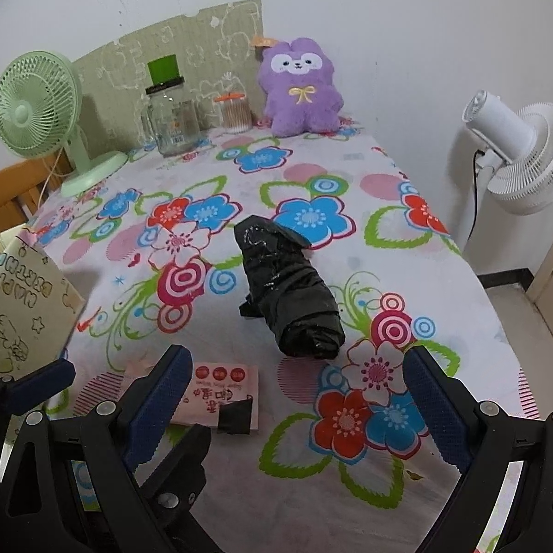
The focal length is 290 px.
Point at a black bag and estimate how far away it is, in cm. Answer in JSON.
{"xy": [289, 295], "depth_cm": 16.3}
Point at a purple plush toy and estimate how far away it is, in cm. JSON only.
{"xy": [294, 76], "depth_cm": 39.7}
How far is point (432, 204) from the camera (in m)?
0.730
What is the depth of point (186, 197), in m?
0.325
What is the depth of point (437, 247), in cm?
22.1
